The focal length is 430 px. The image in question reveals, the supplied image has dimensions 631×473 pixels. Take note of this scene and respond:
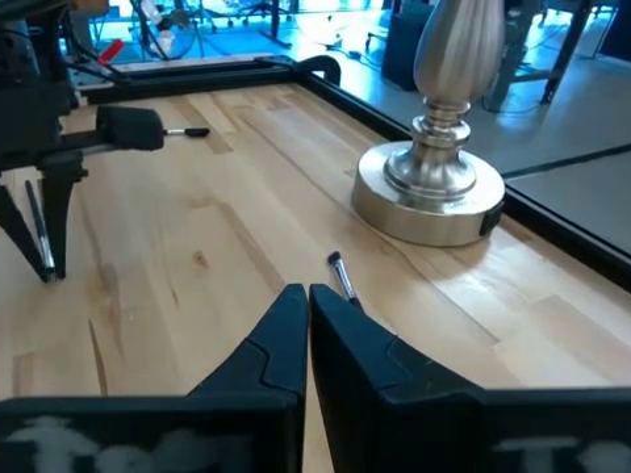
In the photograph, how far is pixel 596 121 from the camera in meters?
3.069

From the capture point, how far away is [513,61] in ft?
9.875

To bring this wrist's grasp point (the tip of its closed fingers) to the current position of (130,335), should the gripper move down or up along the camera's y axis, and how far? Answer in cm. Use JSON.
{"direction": "down", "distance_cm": 4.4}

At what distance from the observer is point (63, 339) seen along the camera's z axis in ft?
0.813

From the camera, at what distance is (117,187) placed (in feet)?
1.277

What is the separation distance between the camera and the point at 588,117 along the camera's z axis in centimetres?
313.2

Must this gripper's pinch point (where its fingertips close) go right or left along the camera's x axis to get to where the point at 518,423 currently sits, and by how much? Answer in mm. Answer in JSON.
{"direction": "right", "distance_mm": 17}

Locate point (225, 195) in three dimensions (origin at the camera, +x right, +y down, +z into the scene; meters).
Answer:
(-0.085, -0.039, 0.396)

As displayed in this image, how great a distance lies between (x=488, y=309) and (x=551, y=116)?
327.6cm

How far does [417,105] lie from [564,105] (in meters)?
1.117

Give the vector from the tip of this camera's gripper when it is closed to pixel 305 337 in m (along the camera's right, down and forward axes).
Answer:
(-0.002, 0.001, -0.032)

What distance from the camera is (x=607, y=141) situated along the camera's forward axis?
9.198 feet

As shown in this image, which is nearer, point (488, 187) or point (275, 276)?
point (275, 276)

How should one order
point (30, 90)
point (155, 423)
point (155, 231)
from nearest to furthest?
point (155, 423), point (30, 90), point (155, 231)

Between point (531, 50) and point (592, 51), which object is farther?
point (592, 51)

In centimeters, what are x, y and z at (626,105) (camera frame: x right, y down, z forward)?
(230.0, -97.3, 338.8)

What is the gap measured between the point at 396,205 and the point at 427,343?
0.120 m

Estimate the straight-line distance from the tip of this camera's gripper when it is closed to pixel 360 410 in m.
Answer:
0.043

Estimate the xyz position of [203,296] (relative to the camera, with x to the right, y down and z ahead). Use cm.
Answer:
(-7.8, 4.1, 29.0)

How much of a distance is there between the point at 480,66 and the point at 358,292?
0.599ft

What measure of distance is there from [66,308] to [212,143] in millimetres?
269

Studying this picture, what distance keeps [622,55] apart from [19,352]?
5.147 m

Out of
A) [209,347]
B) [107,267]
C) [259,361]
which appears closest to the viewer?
[259,361]

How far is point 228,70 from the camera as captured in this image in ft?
2.227

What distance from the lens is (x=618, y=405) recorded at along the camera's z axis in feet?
0.125

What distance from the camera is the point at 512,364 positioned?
27.3cm

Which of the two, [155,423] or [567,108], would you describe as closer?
[155,423]
